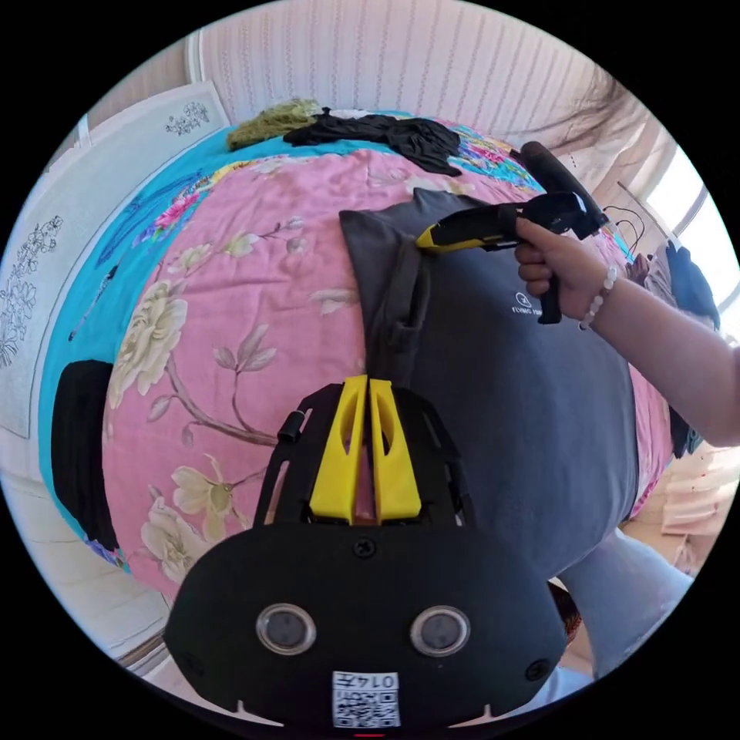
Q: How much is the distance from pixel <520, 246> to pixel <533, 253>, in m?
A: approximately 0.015 metres
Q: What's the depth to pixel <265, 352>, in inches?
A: approximately 7.2 inches
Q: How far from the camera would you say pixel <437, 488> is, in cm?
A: approximately 6.6 centimetres
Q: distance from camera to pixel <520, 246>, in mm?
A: approximately 158 millimetres
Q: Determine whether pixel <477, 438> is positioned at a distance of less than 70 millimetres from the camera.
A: no
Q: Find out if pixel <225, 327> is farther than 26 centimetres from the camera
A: no
